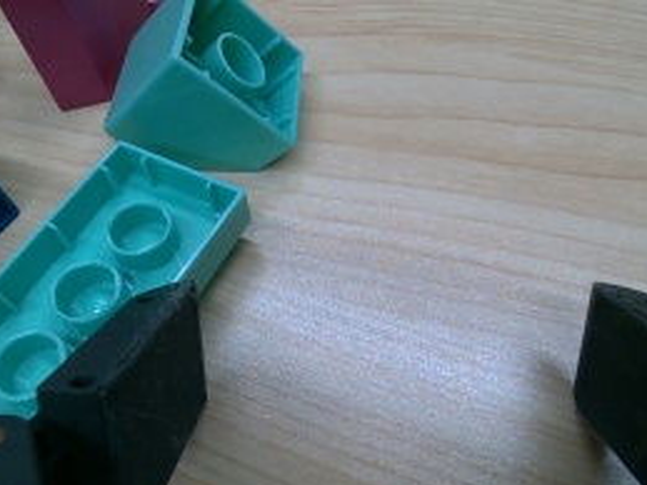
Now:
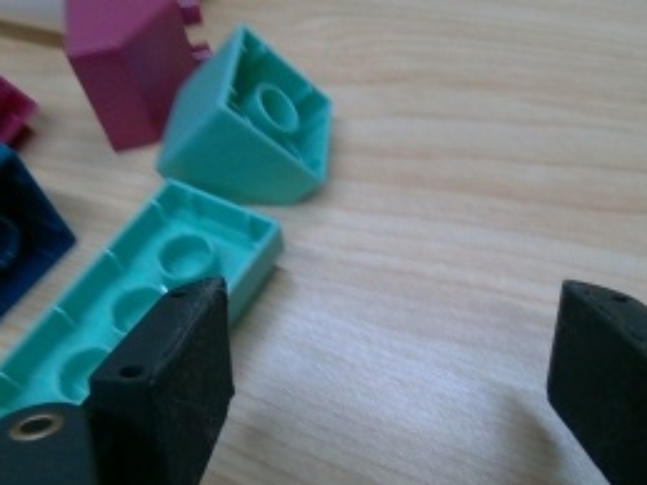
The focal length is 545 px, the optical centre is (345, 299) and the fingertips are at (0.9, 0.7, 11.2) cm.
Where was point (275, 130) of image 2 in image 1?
[239, 85]
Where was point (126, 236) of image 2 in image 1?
[70, 206]
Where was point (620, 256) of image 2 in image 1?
[614, 226]
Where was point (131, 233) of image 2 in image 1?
[76, 203]
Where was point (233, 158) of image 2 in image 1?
[192, 118]
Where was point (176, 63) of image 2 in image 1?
[127, 8]
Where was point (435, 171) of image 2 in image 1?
[417, 132]
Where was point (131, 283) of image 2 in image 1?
[77, 260]
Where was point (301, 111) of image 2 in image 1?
[268, 64]
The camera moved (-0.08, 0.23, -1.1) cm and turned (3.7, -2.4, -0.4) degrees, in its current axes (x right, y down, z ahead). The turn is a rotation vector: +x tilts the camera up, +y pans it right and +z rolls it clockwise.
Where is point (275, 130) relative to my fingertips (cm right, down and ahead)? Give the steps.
Match in image 1: (239, 85)
Lens distortion: small
Corrected for the turn = (239, 85) rotated by (-3.7, 2.4, 0.4) degrees = (266, 125)
Parallax in x = 266 - 275 = -9 px, too small to triangulate
Estimated depth ≈ 13.2 cm
Right of the camera = (x - centre x) × depth / focal length = (275 - 345) × 13.2 / 545 = -1.7 cm
Down from the camera = (y - centre y) × depth / focal length = (130 - 299) × 13.2 / 545 = -4.1 cm
Offset = (right, down, depth) - fingertips = (-1.7, -4.1, 13.2) - (0.9, 0.7, 11.2) = (-2.6, -4.8, 2.0) cm
Would closing now pinch that exact spot? no
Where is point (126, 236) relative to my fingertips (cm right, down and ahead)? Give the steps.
Match in image 1: (70, 206)
Lens distortion: small
Corrected for the turn = (70, 206) rotated by (-3.7, 2.4, 0.4) degrees = (101, 242)
Parallax in x = 101 - 126 = -25 px
Pixels from centre = 101 - 345 = -244 px
Depth = (focal length × move right - pixels from centre × move ahead) / parallax = (545 × (-0.08) - (-244) × (-1.1)) / (-25) = (-43.6 - 268.4) / (-25) = -312 / (-25) = 12.5 cm
Right of the camera = (x - centre x) × depth / focal length = (126 - 345) × 12.5 / 545 = -5.0 cm
Down from the camera = (y - centre y) × depth / focal length = (236 - 299) × 12.5 / 545 = -1.4 cm
Offset = (right, down, depth) - fingertips = (-5.0, -1.4, 12.5) - (0.9, 0.7, 11.2) = (-5.9, -2.1, 1.3) cm
Would closing now pinch that exact spot? no
